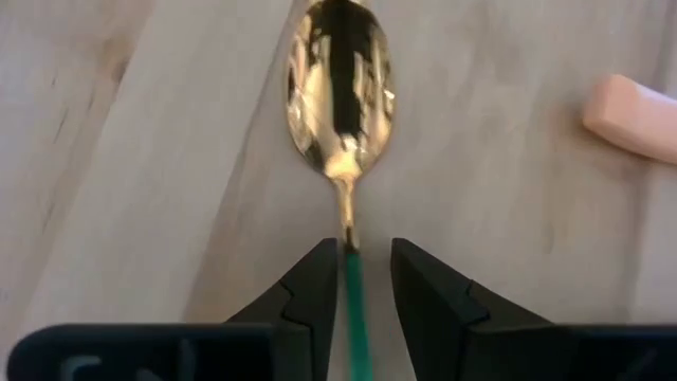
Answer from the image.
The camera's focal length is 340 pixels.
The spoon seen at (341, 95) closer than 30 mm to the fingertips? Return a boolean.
False
